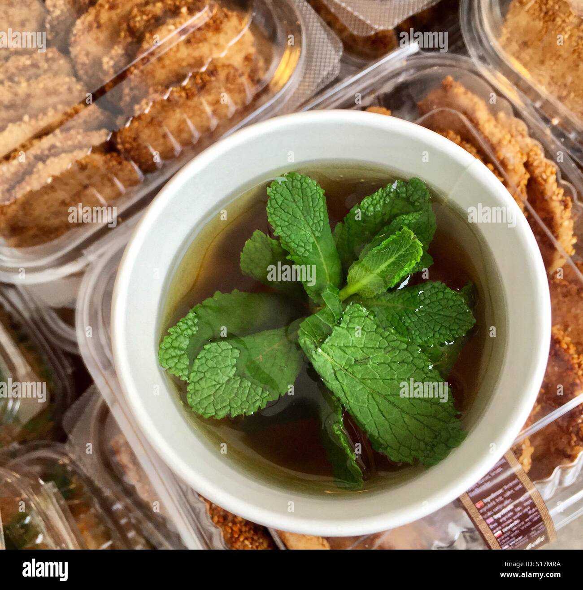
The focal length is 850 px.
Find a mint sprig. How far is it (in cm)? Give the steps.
Position in the image: (336, 325)
Edge pixels: (187, 314), (466, 337)
Size in the image = √((466 - 187)² + (337 - 314)²) = 280 px
Real size ≈ 6.3 cm
Depth = focal length × real size / size in the image = 850 × 6.3 / 280 = 19.1 cm
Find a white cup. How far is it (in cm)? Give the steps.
Position in the image: (273, 160)
Edge pixels: (117, 284), (547, 349)
Size in the image = √((547 - 117)² + (349 - 284)²) = 435 px
Real size ≈ 9.3 cm
Depth = focal length × real size / size in the image = 850 × 9.3 / 435 = 18.2 cm
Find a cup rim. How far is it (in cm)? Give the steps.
Position in the image: (249, 503)
Edge pixels: (114, 296), (544, 370)
Size in the image = √((544 - 114)² + (370 - 296)²) = 436 px
Real size ≈ 9.1 cm
Depth = focal length × real size / size in the image = 850 × 9.1 / 436 = 17.7 cm
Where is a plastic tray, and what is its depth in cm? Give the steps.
Position in the image: (110, 391)
Edge pixels: (84, 275), (207, 547)
Size in the image = √((207 - 84)² + (547 - 275)²) = 299 px
Real size ≈ 8.7 cm
Depth = focal length × real size / size in the image = 850 × 8.7 / 299 = 24.7 cm
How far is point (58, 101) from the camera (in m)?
0.245
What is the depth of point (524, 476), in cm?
23.0
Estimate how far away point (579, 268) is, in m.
0.241
